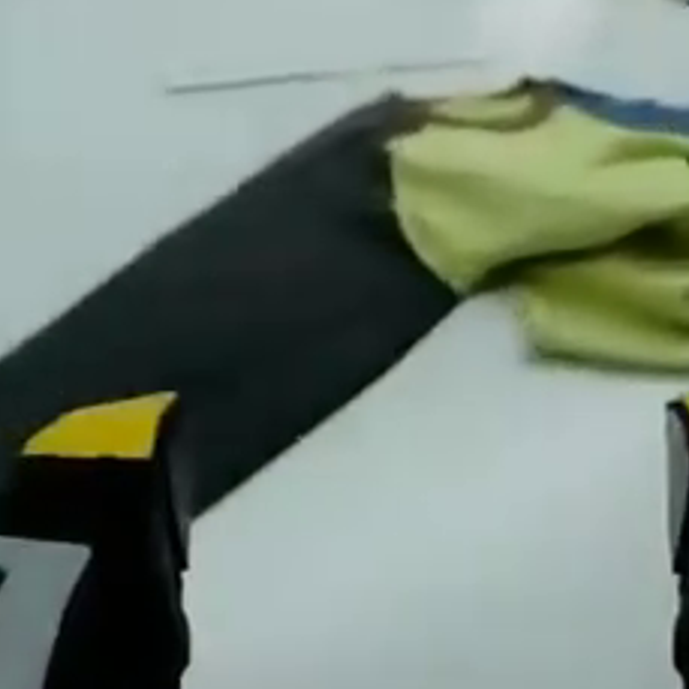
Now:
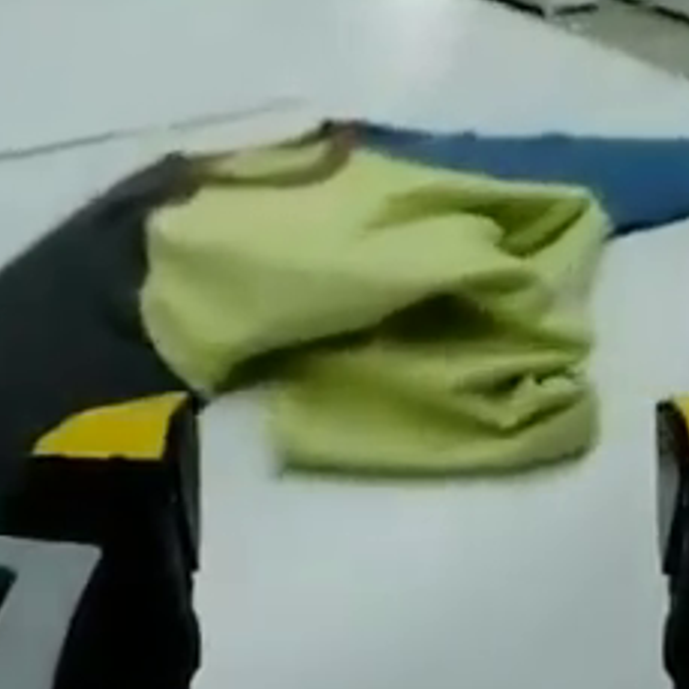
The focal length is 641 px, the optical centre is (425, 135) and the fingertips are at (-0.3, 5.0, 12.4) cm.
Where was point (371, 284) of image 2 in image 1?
[609, 208]
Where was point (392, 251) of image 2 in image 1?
[623, 182]
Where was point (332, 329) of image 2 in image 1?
[576, 243]
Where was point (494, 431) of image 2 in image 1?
out of view
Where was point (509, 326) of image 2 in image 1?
out of view
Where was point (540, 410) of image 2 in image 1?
out of view
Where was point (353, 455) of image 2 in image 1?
[592, 348]
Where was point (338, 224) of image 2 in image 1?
[566, 160]
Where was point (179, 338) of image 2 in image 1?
[435, 245]
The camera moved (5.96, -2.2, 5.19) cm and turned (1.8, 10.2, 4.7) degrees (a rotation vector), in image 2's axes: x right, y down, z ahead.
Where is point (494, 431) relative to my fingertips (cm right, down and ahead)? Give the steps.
In image 1: out of view, so can't triangulate
Depth by eye ~ 22.4 cm
Right of the camera ~ 2.6 cm
Down from the camera ~ 11.3 cm
Offset = (right, down, depth) - fingertips = (2.6, 11.3, 22.4) - (-0.3, 5.0, 12.4) = (2.9, 6.3, 10.0) cm
Would closing now pinch that exact spot? no
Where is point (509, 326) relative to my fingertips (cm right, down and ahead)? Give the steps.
In image 1: out of view, so can't triangulate
Depth by eye ~ 24.5 cm
Right of the camera ~ 3.4 cm
Down from the camera ~ 7.6 cm
Offset = (right, down, depth) - fingertips = (3.4, 7.6, 24.5) - (-0.3, 5.0, 12.4) = (3.7, 2.6, 12.1) cm
Would closing now pinch that exact spot? no
